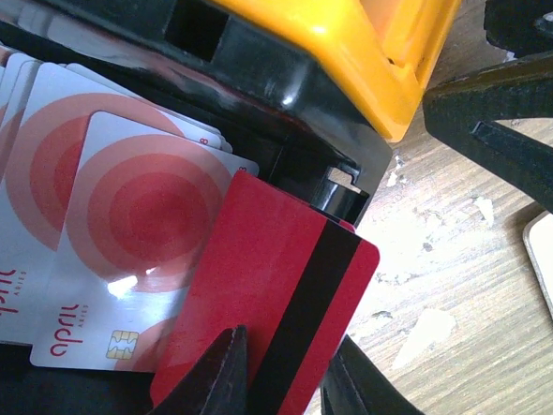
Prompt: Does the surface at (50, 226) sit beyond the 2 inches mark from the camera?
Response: Yes

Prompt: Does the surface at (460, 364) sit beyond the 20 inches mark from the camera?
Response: No

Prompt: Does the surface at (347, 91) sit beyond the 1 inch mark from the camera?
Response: Yes

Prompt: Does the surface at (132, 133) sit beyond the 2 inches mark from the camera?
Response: Yes

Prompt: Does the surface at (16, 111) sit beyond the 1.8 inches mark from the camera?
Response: Yes

